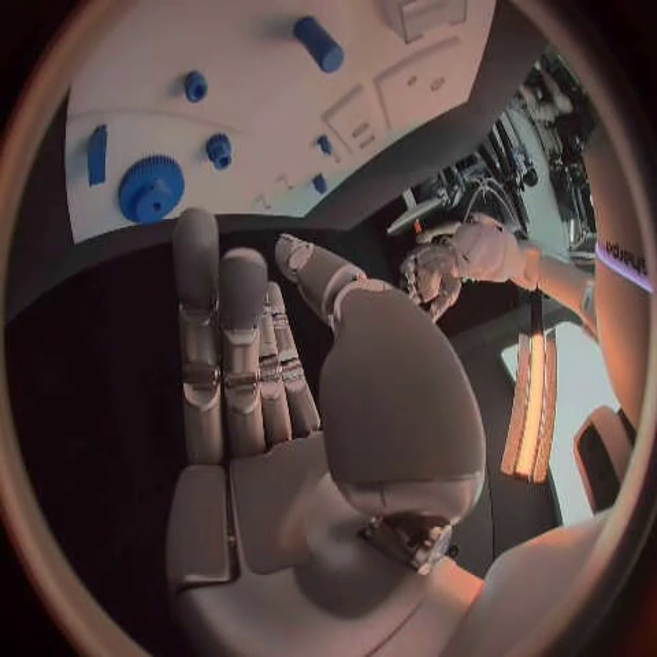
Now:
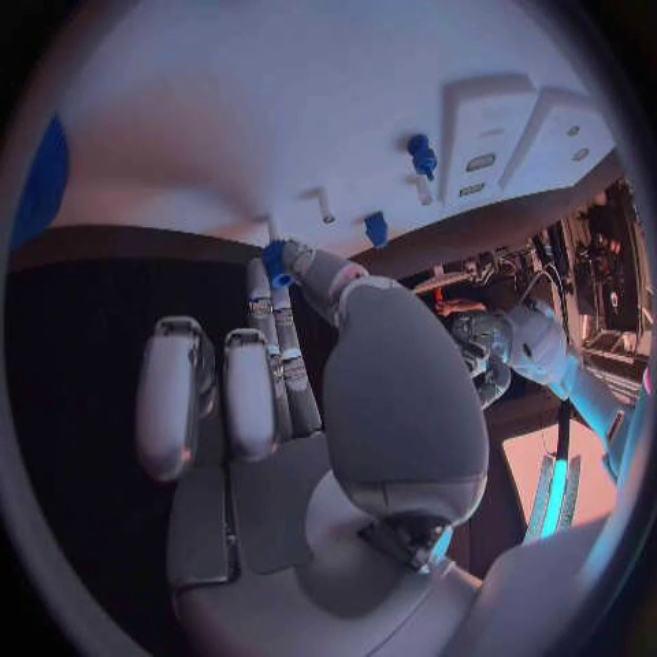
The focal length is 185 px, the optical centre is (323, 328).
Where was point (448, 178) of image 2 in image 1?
[348, 144]
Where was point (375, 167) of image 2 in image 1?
[306, 157]
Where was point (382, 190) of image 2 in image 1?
[314, 164]
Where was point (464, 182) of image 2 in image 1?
[359, 140]
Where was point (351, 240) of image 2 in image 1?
[308, 195]
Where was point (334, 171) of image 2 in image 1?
[287, 166]
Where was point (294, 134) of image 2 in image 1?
[267, 160]
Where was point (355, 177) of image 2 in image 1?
[297, 164]
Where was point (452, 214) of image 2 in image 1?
[370, 157]
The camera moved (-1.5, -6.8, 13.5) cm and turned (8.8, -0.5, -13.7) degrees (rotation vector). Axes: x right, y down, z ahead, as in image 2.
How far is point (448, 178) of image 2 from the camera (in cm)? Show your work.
Match in image 1: (348, 144)
Lens distortion: too large to triangulate
Depth by eye ≈ 10.4 cm
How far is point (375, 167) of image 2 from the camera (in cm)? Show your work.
Match in image 1: (306, 157)
Lens distortion: too large to triangulate
Depth by eye ≈ 10.0 cm
